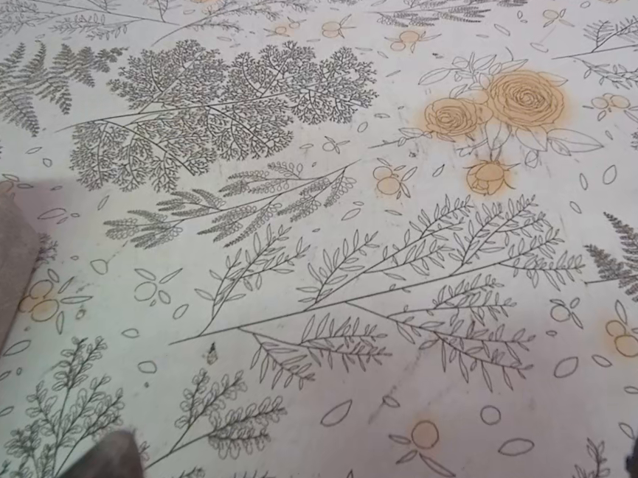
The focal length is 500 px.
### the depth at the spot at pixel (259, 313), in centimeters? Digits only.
21.0

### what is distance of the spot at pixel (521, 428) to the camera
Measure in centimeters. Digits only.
17.3

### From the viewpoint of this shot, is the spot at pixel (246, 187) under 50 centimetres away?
yes

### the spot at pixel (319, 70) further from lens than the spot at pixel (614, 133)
yes

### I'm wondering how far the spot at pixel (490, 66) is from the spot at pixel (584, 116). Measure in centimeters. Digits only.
6.1

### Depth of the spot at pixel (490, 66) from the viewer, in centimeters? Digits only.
27.7

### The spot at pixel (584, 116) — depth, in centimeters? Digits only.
24.8

